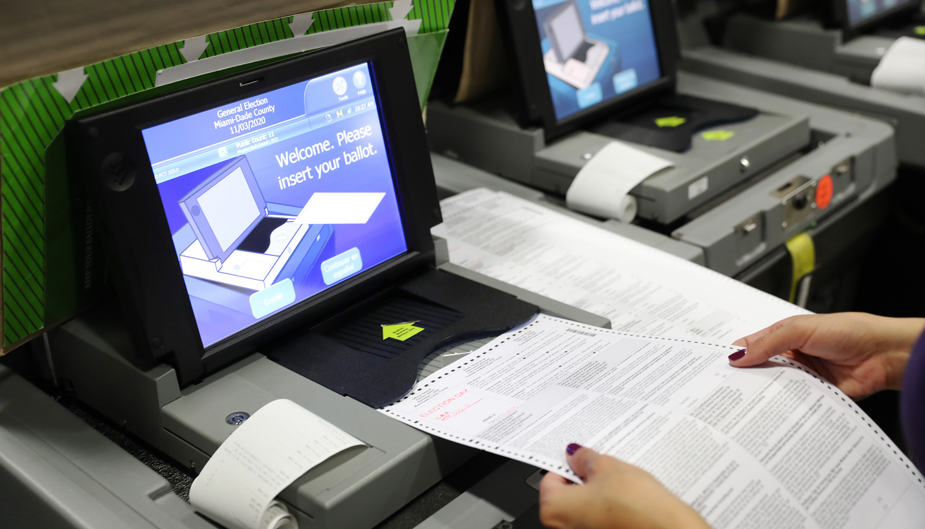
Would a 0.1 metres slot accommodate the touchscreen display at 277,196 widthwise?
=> No.
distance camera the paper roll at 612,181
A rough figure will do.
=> Roughly 1.3 metres.
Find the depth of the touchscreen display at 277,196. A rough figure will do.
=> Roughly 1.0 metres.
